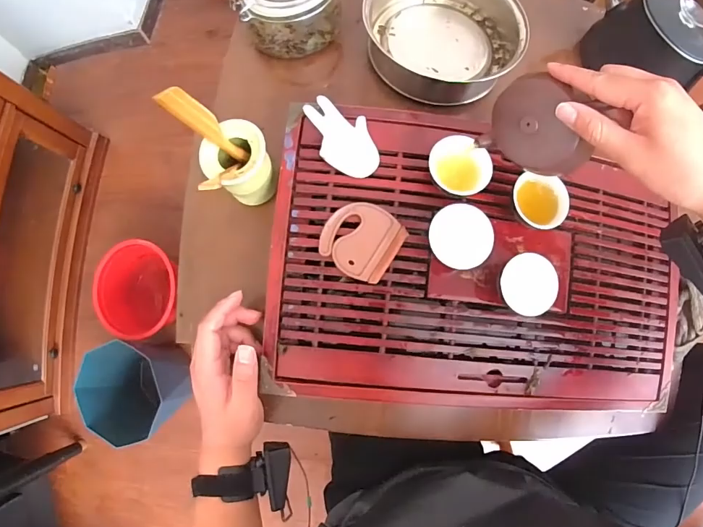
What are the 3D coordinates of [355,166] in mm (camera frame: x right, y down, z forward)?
(3, -88, 399)

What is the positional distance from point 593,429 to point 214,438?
41.3 cm

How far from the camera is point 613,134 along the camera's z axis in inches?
9.49

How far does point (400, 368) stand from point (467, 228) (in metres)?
0.138

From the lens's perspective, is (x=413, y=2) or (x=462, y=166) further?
(x=413, y=2)

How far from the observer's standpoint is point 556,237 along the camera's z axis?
39.6 centimetres

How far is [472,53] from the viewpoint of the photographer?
1.473ft

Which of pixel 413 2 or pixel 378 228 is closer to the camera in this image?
pixel 378 228

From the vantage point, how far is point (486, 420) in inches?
16.83

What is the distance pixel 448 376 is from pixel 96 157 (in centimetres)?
117.0

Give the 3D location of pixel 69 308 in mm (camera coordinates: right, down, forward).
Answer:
(-788, 96, 1061)

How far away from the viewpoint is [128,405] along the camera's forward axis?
932 mm

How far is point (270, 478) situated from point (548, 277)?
12.76 inches

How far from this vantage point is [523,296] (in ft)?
1.156

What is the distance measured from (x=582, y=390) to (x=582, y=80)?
29.3 cm

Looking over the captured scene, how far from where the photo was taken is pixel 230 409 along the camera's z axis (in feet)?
1.174

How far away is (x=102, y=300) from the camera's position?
92.6 centimetres

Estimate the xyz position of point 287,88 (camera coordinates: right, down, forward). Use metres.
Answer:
(-0.074, -0.202, 0.479)

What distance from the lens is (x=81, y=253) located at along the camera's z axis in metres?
1.099

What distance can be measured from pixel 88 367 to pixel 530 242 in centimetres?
86.7
